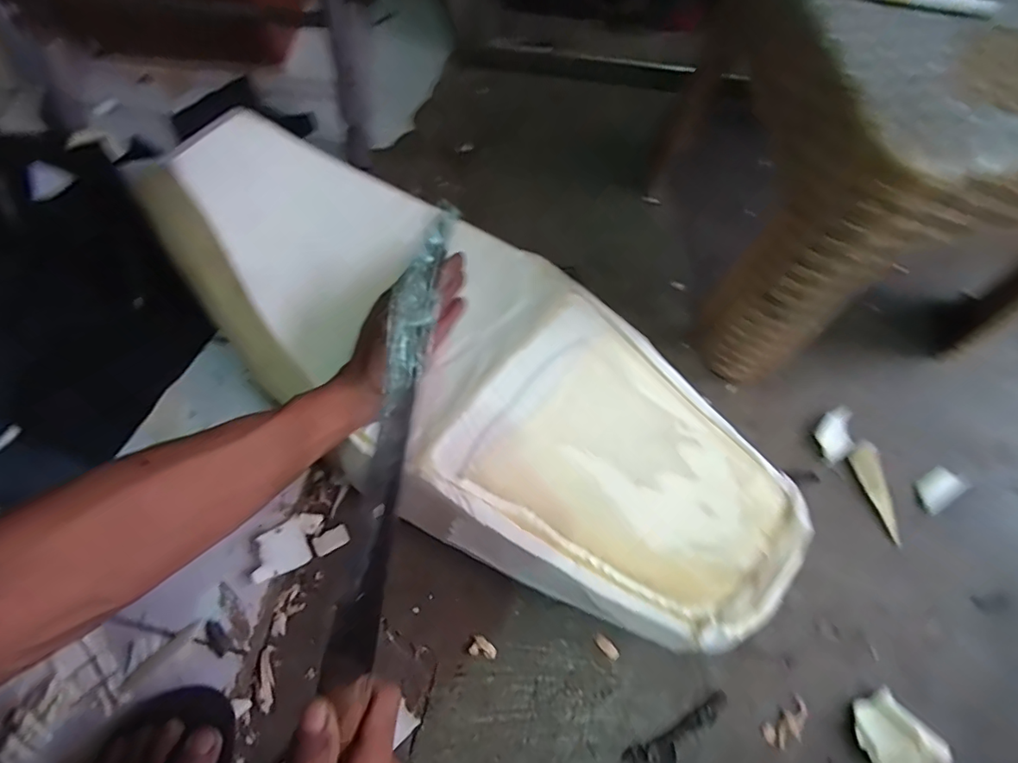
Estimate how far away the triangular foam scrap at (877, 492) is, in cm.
53.1
